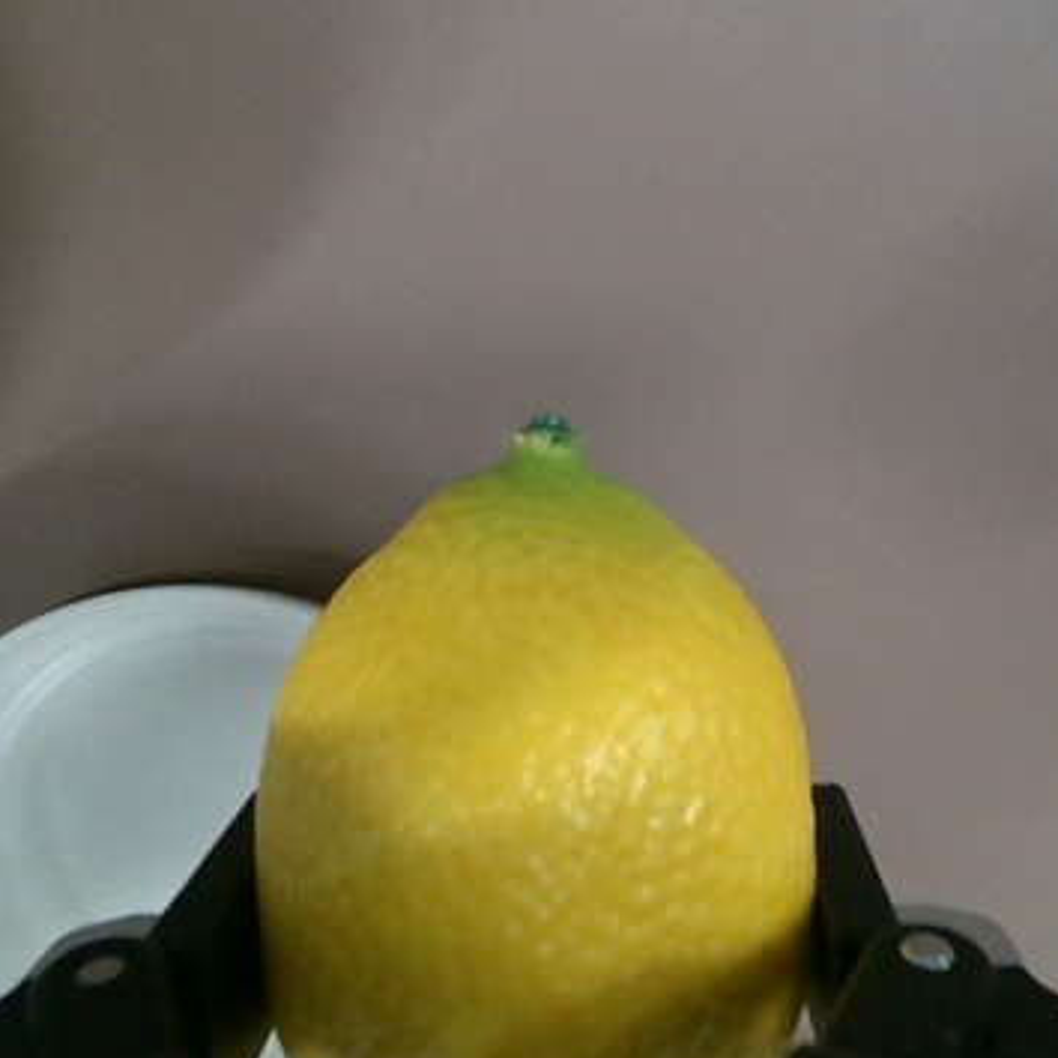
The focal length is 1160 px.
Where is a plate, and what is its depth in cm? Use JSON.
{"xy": [76, 766], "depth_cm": 33.4}
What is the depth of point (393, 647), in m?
0.128
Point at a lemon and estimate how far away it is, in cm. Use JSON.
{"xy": [536, 865], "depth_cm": 11.6}
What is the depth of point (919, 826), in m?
0.340
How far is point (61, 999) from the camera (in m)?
0.106
